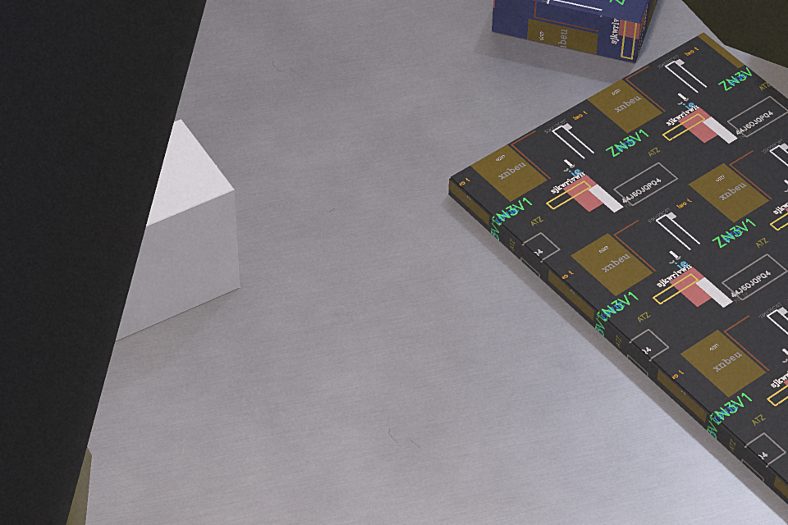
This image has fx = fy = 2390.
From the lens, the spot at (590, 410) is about 1065mm away.
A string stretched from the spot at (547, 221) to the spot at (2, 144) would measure 476mm.
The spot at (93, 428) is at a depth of 1055mm.
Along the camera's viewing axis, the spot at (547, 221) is 1124mm out.
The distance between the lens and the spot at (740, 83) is 1188mm.
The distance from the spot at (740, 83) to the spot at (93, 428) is 371mm.
